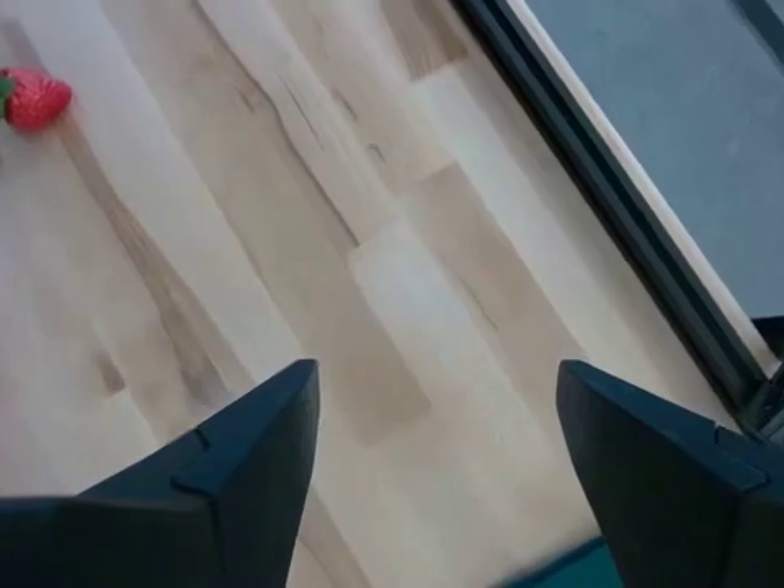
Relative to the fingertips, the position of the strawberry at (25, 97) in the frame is higher.
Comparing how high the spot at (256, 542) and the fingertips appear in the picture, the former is lower.
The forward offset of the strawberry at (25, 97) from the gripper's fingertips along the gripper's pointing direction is 19.7 cm.
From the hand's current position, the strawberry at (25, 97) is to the left.
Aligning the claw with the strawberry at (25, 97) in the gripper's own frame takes 20.8 cm to the left and 5.4 cm up.
